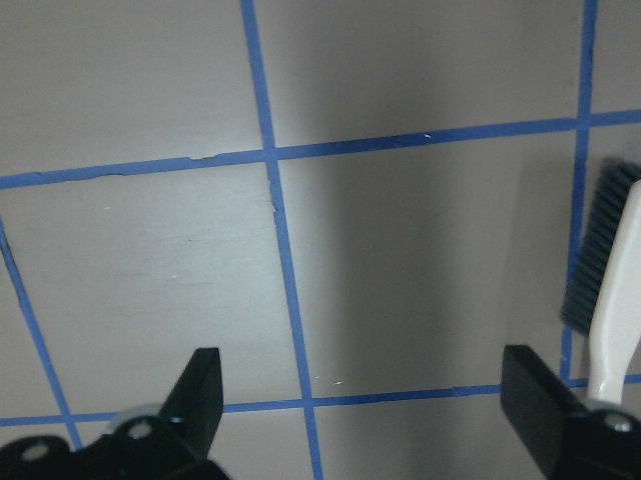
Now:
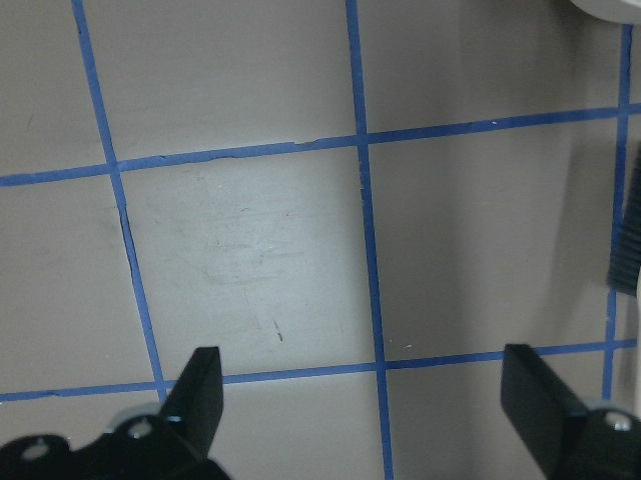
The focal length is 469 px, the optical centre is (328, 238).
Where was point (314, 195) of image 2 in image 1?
[219, 219]
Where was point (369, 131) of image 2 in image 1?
[277, 145]
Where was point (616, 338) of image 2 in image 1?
[571, 377]
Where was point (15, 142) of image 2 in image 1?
out of view
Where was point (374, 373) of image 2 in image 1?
[300, 410]
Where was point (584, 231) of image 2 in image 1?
[535, 261]
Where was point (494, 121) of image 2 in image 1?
[427, 134]
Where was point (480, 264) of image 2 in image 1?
[414, 296]
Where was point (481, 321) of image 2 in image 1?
[416, 357]
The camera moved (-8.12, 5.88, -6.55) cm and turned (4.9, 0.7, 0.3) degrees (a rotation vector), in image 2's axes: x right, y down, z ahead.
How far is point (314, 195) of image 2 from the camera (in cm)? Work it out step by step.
In image 1: (219, 219)
Lens distortion: small
Without the rotation = (219, 219) rotated by (-4.9, -0.7, -0.3) degrees = (213, 260)
Disparity in x = 213 − 314 = -101 px
Pixels from centre = 213 − 328 = -115 px
Depth = (focal length × move right − pixels from centre × move ahead) ÷ disparity = (469 × (-8.12) − (-115) × (-6.55)) ÷ (-101) = (-3808.28 − 753.25) ÷ (-101) = -4561.53 ÷ (-101) = 45.2 cm
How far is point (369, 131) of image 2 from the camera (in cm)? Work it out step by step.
In image 1: (277, 145)
Lens distortion: small
Without the rotation = (277, 145) rotated by (-4.9, -0.7, -0.3) degrees = (272, 186)
Disparity in x = 272 − 369 = -97 px
Pixels from centre = 272 − 328 = -56 px
Depth = (focal length × move right − pixels from centre × move ahead) ÷ disparity = (469 × (-8.12) − (-56) × (-6.55)) ÷ (-97) = (-3808.28 − 366.8) ÷ (-97) = -4175.08 ÷ (-97) = 43.0 cm
